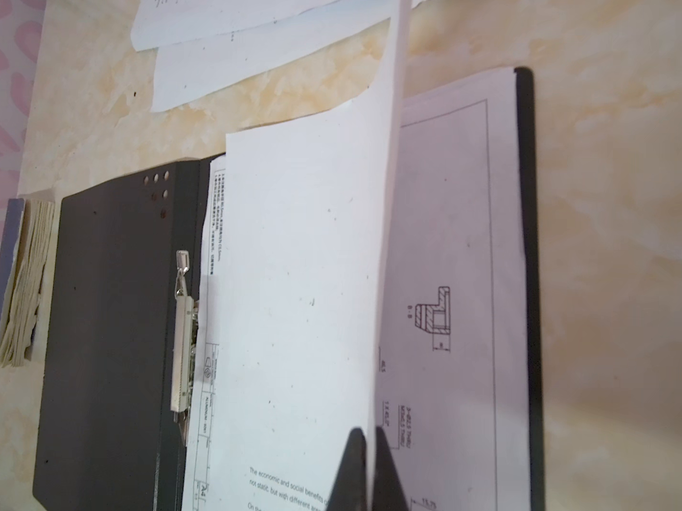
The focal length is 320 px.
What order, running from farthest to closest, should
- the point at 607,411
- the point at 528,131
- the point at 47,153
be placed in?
the point at 47,153
the point at 528,131
the point at 607,411

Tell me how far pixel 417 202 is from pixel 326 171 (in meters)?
0.061

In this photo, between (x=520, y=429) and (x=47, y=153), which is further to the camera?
(x=47, y=153)

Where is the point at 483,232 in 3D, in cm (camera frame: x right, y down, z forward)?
(6.4, -1.0, 14.0)

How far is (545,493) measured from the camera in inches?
4.71

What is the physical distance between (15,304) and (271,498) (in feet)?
1.296

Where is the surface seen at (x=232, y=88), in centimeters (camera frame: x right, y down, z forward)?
(-8.1, -11.8, 25.4)

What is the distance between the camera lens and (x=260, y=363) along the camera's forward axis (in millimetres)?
202

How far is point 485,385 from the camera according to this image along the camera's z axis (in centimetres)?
13.3

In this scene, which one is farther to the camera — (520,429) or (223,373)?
(223,373)

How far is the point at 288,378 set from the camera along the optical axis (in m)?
0.189

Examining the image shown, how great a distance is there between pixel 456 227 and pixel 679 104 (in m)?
0.089

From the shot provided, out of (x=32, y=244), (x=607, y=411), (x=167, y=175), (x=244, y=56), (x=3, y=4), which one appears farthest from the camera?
(x=3, y=4)

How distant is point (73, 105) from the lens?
41.3 cm

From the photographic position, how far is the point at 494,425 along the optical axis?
0.129m

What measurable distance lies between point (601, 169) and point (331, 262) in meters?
0.129

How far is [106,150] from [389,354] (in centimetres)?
36.2

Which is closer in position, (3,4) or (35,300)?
(35,300)

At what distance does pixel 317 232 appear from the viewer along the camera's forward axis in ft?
0.618

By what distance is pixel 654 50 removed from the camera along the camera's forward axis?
0.382ft

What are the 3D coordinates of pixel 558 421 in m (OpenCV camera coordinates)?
(0.086, 0.062, 0.120)

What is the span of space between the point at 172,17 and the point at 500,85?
0.303m

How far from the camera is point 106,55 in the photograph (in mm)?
377
